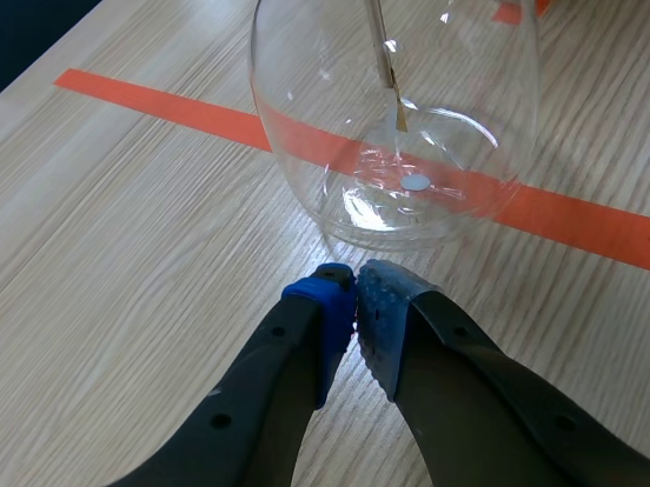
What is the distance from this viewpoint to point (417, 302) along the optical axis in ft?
0.332

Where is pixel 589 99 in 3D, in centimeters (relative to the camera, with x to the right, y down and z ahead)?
(10.9, -5.9, 19.3)

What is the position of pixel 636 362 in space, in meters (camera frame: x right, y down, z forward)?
(0.091, 0.035, 0.134)

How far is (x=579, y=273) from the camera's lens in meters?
0.154

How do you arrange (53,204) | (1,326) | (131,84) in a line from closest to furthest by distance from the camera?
(1,326) → (53,204) → (131,84)

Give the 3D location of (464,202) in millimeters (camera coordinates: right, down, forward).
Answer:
(54, -16, 182)

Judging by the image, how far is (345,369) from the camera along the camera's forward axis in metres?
0.161

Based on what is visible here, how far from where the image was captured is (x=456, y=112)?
20.8 cm

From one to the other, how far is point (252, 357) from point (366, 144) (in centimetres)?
15.4

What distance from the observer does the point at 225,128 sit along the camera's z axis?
0.264m

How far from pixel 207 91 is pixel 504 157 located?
188 mm

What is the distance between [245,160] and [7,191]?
0.597ft

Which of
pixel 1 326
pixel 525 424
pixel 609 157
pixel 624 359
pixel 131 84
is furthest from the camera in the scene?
pixel 131 84

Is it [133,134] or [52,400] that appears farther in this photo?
[133,134]

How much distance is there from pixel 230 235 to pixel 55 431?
11.0 cm

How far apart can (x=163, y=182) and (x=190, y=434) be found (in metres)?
0.212

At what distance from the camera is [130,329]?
0.667 ft

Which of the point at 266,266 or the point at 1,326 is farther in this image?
the point at 1,326

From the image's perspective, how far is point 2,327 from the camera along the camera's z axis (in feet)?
0.760

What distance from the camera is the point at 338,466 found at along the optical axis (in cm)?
14.4

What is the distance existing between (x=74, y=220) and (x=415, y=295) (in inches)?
8.99

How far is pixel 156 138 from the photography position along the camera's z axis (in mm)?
281

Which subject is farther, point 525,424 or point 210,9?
point 210,9
